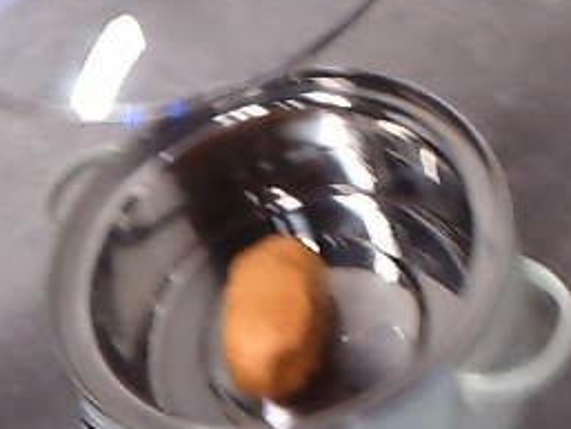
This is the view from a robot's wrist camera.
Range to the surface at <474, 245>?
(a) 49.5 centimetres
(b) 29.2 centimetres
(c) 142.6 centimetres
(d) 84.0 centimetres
a
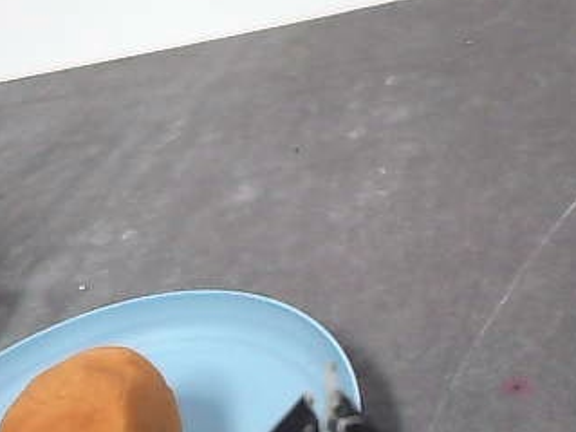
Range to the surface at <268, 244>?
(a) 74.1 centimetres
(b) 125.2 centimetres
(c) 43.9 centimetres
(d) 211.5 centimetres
c
